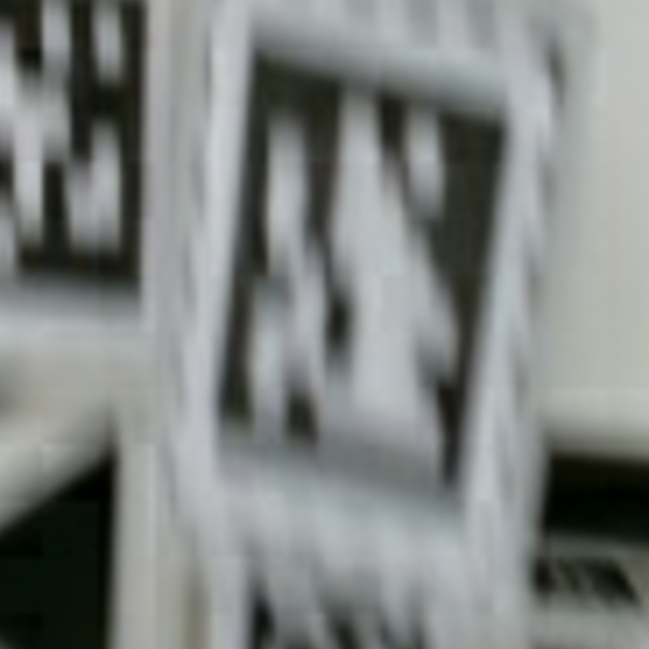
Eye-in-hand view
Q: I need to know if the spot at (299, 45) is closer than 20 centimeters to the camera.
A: yes
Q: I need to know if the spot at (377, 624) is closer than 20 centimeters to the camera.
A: yes
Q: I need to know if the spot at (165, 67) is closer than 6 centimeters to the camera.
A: no
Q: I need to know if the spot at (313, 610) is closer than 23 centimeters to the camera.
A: yes
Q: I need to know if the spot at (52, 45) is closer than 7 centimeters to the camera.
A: no
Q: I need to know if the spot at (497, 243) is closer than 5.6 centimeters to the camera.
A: no
